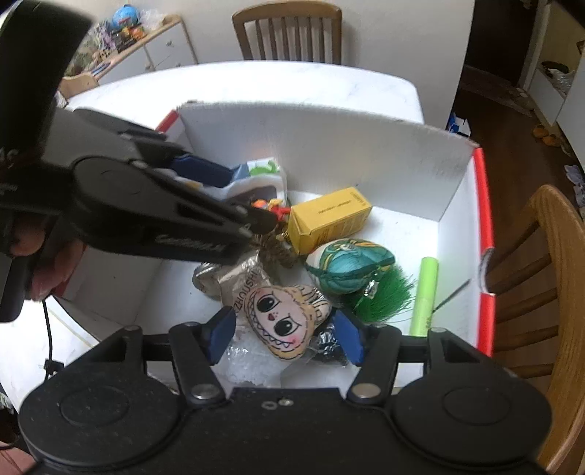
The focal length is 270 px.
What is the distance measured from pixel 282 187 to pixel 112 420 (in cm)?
24.1

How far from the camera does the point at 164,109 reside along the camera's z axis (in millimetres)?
442

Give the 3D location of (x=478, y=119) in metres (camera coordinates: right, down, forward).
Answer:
(1.363, -0.926, 1.422)

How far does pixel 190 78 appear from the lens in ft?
1.625

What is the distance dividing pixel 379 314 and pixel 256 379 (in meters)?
0.113

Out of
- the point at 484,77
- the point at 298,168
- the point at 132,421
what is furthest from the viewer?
the point at 484,77

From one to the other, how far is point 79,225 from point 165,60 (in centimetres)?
131.5

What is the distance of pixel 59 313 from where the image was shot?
0.263m

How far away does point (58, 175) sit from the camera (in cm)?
7.5

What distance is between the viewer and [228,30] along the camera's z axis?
0.960 metres

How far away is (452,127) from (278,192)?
132.0cm

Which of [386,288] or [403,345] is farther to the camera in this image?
[386,288]

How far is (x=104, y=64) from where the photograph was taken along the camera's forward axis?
2.403 ft

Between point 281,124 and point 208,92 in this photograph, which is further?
point 208,92

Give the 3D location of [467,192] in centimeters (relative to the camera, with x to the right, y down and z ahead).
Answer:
(14.0, -4.4, 17.4)

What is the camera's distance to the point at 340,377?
202mm

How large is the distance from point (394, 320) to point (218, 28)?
1406mm

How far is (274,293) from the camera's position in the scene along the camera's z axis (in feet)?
0.574

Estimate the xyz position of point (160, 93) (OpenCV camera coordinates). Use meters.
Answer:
(-0.281, -0.347, 0.487)

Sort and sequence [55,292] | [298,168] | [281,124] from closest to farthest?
[55,292] → [281,124] → [298,168]

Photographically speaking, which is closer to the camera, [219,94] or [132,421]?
[132,421]

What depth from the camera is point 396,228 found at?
0.258 meters

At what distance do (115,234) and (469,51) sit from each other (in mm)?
2935
